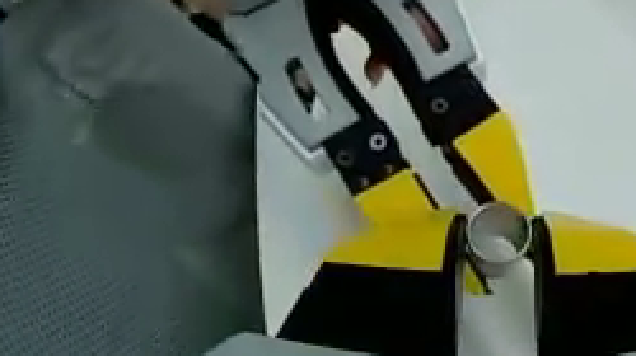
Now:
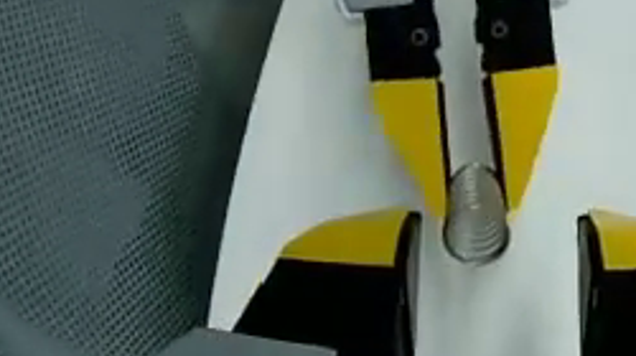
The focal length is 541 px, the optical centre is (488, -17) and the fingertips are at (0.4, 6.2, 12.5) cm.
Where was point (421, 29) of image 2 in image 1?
[376, 135]
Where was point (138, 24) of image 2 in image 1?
[139, 268]
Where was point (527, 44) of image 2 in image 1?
[468, 104]
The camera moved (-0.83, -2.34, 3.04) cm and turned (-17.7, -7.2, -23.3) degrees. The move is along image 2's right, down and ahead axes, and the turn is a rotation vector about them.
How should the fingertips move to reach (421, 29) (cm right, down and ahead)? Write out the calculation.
Match in image 1: (376, 135)
Lens distortion: too large to triangulate
Depth by eye ~ 15.8 cm
Right of the camera = (x - centre x) * depth / focal length = (421 - 488) * 15.8 / 541 = -2.0 cm
Down from the camera = (y - centre y) * depth / focal length = (29 - (-17)) * 15.8 / 541 = 1.3 cm
Offset = (right, down, depth) - fingertips = (-2.0, 1.3, 15.8) - (0.4, 6.2, 12.5) = (-2.4, -4.9, 3.3) cm
Between the fingers? no
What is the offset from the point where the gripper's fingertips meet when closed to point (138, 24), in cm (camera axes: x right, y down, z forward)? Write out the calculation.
Match in image 1: (139, 268)
Lens distortion: too large to triangulate
Depth by eye ~ 22.4 cm
Right of the camera ~ -17.1 cm
Down from the camera ~ 2.0 cm
Offset = (right, down, depth) - fingertips = (-17.1, 2.0, 22.4) - (0.4, 6.2, 12.5) = (-17.5, -4.2, 9.9) cm
Between the fingers? no
